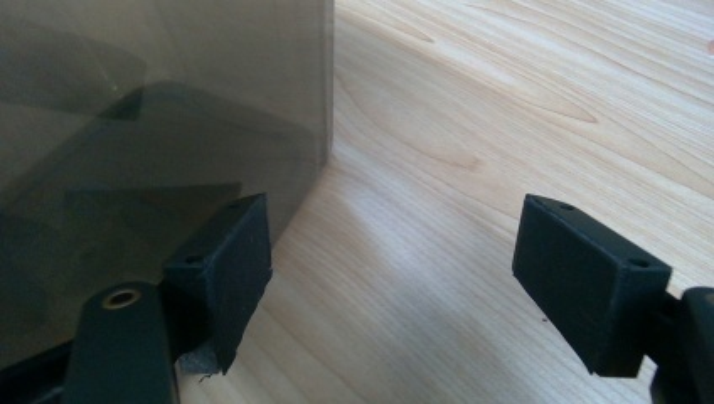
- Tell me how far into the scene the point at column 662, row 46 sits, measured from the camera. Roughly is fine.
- ~0.21 metres
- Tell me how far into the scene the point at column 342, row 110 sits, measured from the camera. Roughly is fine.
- ~0.19 metres
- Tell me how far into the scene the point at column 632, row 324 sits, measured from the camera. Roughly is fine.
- ~0.07 metres
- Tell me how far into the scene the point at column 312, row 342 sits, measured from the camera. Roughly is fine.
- ~0.12 metres
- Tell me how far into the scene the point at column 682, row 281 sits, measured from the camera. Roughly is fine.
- ~0.13 metres
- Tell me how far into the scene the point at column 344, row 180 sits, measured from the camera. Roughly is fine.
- ~0.16 metres
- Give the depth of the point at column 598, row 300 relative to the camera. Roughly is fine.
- ~0.07 metres
